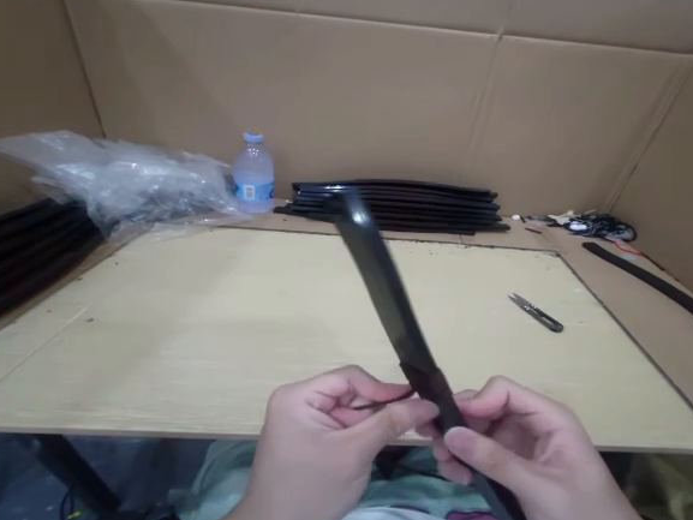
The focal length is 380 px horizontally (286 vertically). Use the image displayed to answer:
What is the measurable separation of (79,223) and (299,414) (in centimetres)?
58.3

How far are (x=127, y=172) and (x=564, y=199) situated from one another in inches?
32.19

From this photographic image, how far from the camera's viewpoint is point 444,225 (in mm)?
718

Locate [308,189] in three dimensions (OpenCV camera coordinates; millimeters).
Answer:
(-70, -185, 736)

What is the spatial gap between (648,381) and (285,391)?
15.93 inches

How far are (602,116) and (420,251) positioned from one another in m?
0.491

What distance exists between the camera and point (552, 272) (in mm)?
607

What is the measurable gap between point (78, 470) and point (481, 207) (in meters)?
1.010

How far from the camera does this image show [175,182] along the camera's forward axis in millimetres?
701

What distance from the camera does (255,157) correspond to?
27.19 inches

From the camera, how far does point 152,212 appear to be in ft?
2.283

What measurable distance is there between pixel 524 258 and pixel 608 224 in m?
0.275

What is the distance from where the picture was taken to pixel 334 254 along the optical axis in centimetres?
60.9

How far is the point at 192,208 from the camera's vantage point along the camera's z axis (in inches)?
26.79

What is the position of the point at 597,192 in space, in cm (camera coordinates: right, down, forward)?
(54.8, -19.5, 75.3)

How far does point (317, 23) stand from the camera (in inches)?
23.31

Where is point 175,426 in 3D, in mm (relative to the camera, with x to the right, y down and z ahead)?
(-141, 183, 361)

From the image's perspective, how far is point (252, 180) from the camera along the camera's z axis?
0.717m
